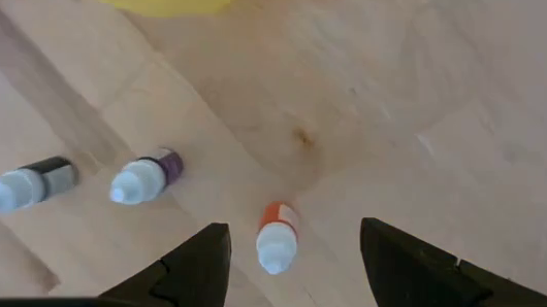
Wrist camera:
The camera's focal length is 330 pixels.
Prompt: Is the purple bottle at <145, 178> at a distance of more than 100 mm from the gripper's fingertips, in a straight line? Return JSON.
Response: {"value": false}

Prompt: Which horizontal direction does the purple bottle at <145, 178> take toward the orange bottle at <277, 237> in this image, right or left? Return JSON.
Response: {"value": "right"}

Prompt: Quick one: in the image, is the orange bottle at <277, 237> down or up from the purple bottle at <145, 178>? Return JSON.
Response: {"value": "down"}

